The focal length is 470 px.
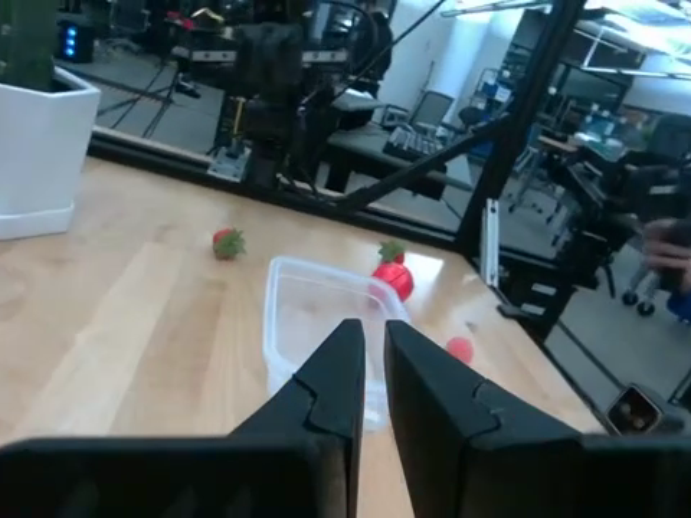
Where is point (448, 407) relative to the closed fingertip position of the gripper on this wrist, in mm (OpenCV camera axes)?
(7, 1, -44)

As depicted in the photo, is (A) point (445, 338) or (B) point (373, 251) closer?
(A) point (445, 338)

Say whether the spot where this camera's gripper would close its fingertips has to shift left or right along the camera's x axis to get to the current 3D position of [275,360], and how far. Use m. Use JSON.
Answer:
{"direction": "left", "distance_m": 0.051}

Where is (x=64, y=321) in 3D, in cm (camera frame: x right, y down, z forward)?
(-20.4, 4.5, 33.0)

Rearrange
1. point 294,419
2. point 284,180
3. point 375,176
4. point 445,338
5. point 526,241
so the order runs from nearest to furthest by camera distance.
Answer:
point 294,419 < point 445,338 < point 284,180 < point 526,241 < point 375,176

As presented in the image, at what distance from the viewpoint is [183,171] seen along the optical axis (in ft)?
2.217

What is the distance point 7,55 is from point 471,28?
4736mm

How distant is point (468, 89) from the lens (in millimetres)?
4564

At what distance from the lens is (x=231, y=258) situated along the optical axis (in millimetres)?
506

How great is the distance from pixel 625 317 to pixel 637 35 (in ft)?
7.699

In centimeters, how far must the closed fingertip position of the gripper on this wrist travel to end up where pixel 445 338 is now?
40.9

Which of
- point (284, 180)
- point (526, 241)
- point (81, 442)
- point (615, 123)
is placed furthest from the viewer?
point (615, 123)

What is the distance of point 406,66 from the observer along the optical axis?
4540 mm

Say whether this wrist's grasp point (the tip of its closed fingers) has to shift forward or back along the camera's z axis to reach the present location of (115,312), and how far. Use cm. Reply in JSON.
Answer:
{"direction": "forward", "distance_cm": 25.0}

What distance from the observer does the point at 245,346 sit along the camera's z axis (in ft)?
1.232

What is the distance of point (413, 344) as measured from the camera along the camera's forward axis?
0.091 meters

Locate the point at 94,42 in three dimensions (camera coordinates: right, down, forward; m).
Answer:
(-2.727, -2.351, 4.971)

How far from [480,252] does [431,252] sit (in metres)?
0.094

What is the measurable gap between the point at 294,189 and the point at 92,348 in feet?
1.508

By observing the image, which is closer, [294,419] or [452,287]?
[294,419]

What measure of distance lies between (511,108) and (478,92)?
4232 mm

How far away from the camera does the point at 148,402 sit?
0.956 feet

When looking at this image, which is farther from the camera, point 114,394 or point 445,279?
point 445,279

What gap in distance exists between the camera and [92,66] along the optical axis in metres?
4.801

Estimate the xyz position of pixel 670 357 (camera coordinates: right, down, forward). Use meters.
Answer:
(2.004, 0.610, 2.892)

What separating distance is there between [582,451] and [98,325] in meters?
0.366

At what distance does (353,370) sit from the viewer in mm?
78
